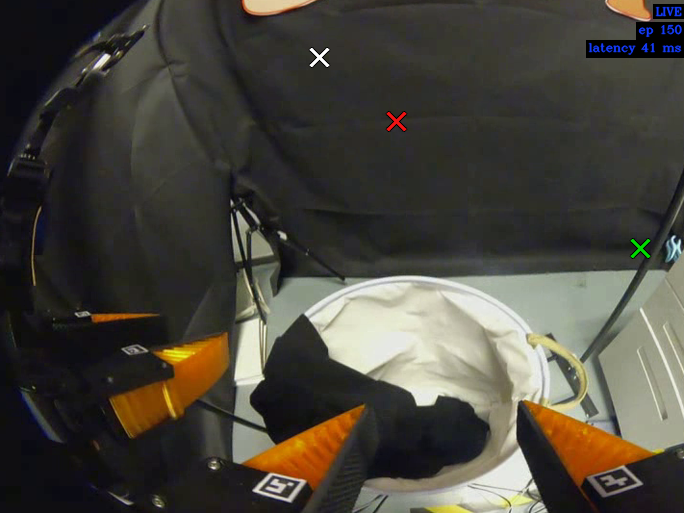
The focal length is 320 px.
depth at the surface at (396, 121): 74.7 cm
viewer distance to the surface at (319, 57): 66.2 cm
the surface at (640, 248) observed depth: 77.3 cm
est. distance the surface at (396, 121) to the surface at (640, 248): 106.9 cm
